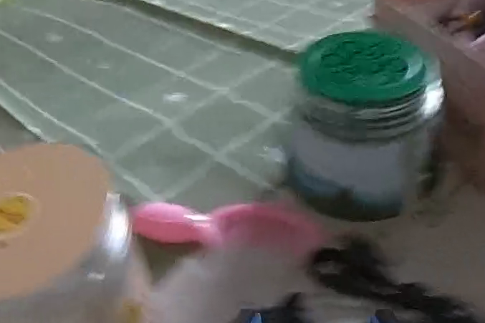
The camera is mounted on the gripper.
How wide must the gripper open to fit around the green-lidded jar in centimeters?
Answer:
About 6.8 cm, judging by the image.
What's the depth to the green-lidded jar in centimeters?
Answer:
About 23.7 cm.
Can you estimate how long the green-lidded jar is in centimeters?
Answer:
I'd say 9.8 cm.
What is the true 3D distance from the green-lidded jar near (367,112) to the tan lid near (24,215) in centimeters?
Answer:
It's about 14.9 cm.
